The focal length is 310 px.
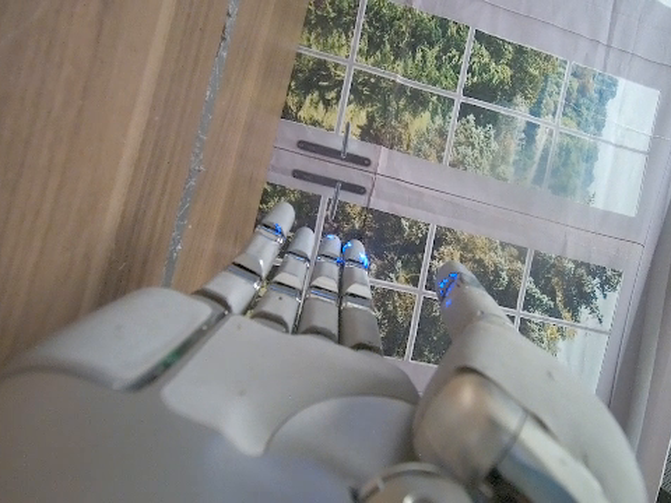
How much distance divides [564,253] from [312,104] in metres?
0.517

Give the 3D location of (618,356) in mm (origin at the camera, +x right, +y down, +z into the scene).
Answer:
(551, 190, 551)

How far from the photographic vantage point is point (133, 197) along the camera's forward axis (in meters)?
0.196

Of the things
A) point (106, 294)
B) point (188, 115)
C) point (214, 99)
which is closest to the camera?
point (106, 294)

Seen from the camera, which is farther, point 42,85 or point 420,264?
point 420,264

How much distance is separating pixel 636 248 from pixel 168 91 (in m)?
0.767

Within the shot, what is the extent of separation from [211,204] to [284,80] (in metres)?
0.263

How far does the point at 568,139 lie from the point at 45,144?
699 millimetres

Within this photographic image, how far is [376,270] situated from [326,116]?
251 millimetres

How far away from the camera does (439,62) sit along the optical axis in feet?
1.770

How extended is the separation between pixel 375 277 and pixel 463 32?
1.394 ft

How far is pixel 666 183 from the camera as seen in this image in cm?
54.8

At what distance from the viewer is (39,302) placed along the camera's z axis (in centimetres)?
14.9

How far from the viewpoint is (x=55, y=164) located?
0.461 feet

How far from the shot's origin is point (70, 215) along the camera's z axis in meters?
0.154

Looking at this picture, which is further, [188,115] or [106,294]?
[188,115]

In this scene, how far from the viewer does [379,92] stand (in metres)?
0.535

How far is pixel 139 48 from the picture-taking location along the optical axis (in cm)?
17.3

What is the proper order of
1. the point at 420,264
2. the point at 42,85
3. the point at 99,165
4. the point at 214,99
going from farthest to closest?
the point at 420,264, the point at 214,99, the point at 99,165, the point at 42,85

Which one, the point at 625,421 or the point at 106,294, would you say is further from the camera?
the point at 625,421

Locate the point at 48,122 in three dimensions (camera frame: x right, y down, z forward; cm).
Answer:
(-10.9, -4.6, 13.4)

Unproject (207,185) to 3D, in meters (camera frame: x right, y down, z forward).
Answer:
(-0.114, -0.055, 0.299)

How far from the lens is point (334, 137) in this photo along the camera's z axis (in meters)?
0.528
